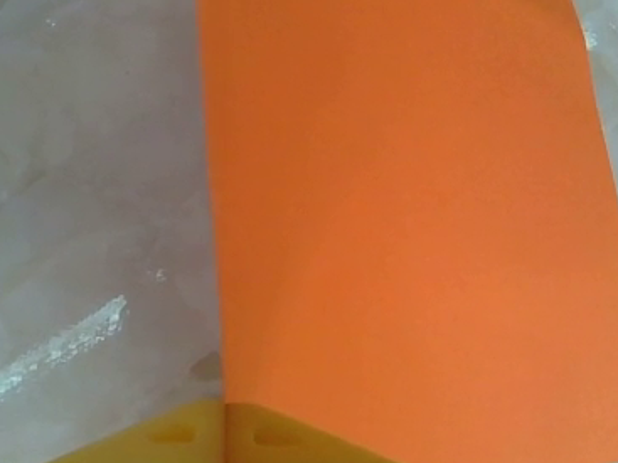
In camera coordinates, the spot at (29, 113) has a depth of 7in.
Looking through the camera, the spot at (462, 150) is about 7in away.
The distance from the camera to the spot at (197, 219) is 7in.
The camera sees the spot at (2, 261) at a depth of 7in.
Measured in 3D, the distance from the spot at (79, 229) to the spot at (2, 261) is 1in.
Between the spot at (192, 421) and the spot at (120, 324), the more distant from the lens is the spot at (120, 324).
